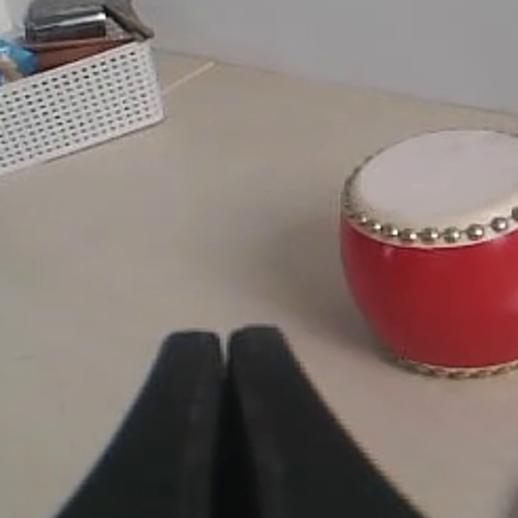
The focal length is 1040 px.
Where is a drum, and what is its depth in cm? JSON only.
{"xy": [470, 273], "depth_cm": 57.1}
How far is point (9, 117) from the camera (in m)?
1.045
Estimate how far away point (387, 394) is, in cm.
62.1
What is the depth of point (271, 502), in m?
0.081
